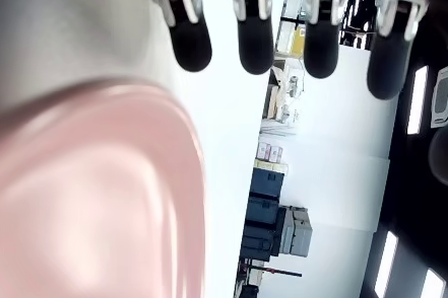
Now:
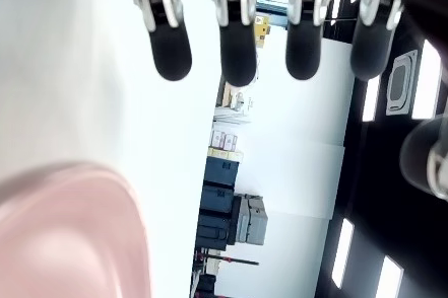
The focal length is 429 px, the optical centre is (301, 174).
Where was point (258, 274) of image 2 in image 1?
[301, 285]
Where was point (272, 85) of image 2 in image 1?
[318, 97]
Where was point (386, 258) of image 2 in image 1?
[429, 271]
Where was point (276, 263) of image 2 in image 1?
[319, 274]
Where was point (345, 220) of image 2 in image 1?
[390, 233]
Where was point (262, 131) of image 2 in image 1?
[307, 143]
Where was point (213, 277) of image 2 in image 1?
[256, 288]
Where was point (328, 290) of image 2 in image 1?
out of view
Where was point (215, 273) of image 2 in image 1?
[258, 284]
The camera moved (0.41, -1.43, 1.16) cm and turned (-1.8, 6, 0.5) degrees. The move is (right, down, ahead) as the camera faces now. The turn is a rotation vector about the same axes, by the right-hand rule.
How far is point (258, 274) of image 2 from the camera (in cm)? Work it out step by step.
Match in image 1: (301, 285)
Lens distortion: small
Corrected for the turn = (301, 285) rotated by (1.8, -6, -0.5) degrees = (257, 271)
Shift in y = 271 − 274 = -3 px, too small to triangulate
Depth ≈ 445.4 cm
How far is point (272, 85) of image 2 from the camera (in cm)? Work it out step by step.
Match in image 1: (318, 97)
Lens distortion: small
Corrected for the turn = (318, 97) rotated by (1.8, -6, -0.5) degrees = (272, 83)
Shift in y = 83 − 85 = -2 px, too small to triangulate
Depth ≈ 408.5 cm
